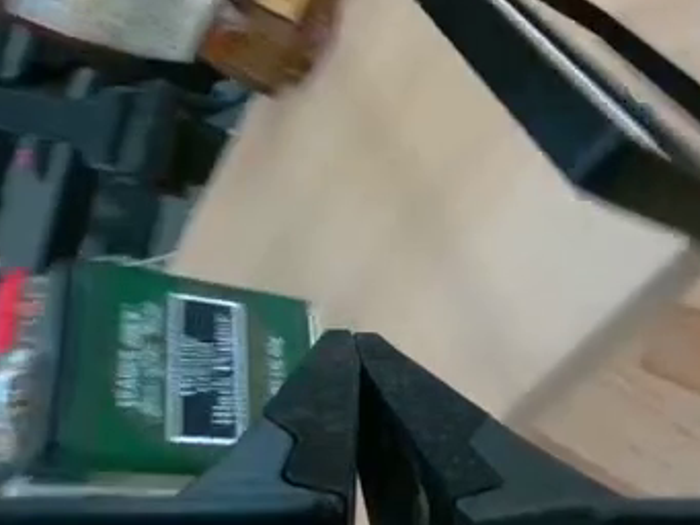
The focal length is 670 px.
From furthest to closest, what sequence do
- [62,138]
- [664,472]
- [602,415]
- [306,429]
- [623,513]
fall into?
[62,138], [602,415], [664,472], [306,429], [623,513]

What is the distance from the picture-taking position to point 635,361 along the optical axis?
286 mm

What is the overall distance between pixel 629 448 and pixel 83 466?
0.710 ft

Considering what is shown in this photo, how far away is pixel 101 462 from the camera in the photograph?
0.165 m

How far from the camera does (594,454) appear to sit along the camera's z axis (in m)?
0.294

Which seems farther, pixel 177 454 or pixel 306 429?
pixel 177 454

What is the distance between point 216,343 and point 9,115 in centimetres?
48.8

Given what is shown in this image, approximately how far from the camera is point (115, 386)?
0.176 m

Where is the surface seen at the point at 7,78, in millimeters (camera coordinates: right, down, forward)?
(-319, -171, 586)

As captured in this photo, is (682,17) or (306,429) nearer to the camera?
(306,429)

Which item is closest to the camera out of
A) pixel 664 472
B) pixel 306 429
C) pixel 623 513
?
pixel 623 513

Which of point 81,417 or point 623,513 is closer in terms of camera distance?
point 623,513

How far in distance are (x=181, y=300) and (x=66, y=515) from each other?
170 mm

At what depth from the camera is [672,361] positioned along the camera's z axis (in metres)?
0.274

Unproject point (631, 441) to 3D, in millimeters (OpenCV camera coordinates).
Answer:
(113, 73, 281)

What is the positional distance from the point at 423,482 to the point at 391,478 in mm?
13

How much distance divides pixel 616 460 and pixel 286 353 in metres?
0.160

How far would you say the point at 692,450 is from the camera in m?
0.261

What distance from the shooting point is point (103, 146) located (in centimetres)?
50.8

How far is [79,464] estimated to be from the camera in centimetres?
16.3

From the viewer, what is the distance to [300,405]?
7.7cm

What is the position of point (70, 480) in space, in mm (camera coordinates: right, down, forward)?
(-72, 56, 166)

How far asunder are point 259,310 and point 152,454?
0.185 feet
